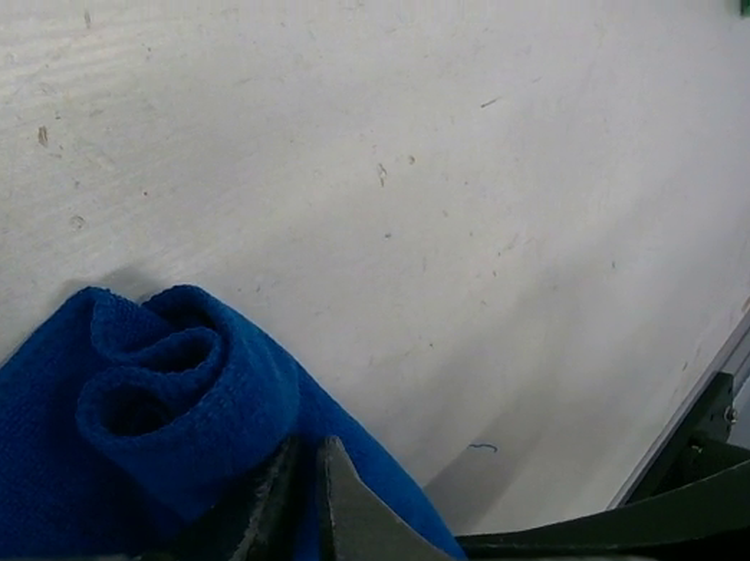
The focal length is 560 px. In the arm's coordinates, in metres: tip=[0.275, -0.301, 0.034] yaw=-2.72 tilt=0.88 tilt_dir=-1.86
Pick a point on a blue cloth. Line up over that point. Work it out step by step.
Blue cloth: pixel (124, 416)
Where the gripper would land: (257, 415)
Error right in the image: about -0.046 m
Error up in the image: about 0.015 m
Image right, in the arm's axes = (cos(yaw), sin(yaw)) = (cos(-2.72), sin(-2.72)) = (-0.912, -0.409)
Image up, in the arm's axes = (-sin(yaw), cos(yaw)) = (0.409, -0.912)
Move = error right * image right + error up * image up = -0.046 * (-0.912, -0.409) + 0.015 * (0.409, -0.912) = (0.048, 0.005) m
Goal = tip + move = (0.275, -0.301) + (0.048, 0.005) = (0.323, -0.296) m
Distance to move = sqrt(0.048^2 + 0.005^2) = 0.048 m
Lined up already (within 0.02 m)? 0.048 >= 0.02, so no
